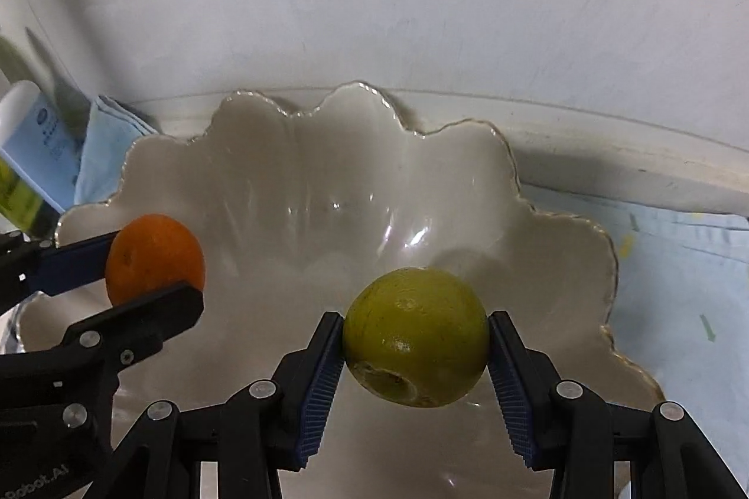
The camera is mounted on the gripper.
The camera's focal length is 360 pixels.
Query: When the bowl @ 269,146 is moved to the pale blue cloth @ 706,288, does it go right or left in the photo?
Result: right
Query: Is the width of the green fruit @ 417,336 too great for fingers that open to 0.024 m?
Result: yes
Query: If the green fruit @ 417,336 were picked up and set down at the pale blue cloth @ 706,288, which way would it have moved across the image: left or right?
Result: right
Query: Considering only the image's vertical axis, to reach the bowl @ 269,146, which way does the green fruit @ 417,336 need to move?
Result: up
Query: To reach the bowl @ 269,146 in this image, which way should the pale blue cloth @ 706,288 go vertically?
Result: up
